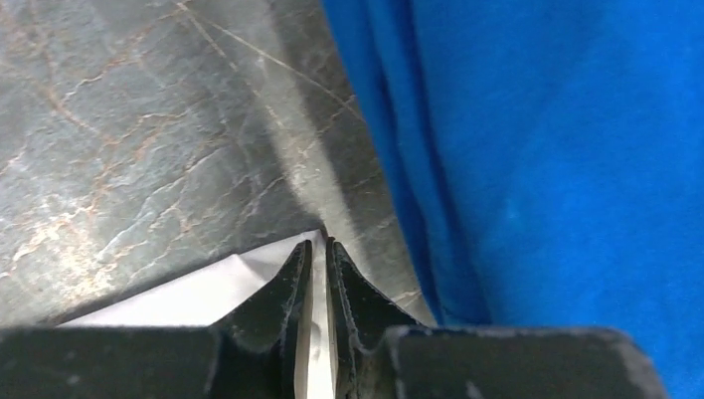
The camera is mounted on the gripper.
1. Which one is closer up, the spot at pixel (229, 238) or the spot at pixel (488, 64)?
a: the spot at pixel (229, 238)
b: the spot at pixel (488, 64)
b
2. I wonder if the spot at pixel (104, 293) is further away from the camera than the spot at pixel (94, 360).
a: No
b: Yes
b
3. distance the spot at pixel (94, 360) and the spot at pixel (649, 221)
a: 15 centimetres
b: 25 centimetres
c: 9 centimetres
c
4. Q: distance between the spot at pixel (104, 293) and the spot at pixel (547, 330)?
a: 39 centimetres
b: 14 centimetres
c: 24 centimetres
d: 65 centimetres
b
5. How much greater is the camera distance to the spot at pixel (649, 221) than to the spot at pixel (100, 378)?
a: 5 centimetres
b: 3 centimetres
a
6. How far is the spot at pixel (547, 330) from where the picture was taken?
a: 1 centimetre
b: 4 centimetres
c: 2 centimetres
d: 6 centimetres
b
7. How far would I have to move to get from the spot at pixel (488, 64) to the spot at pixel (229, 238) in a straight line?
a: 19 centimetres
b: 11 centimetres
b
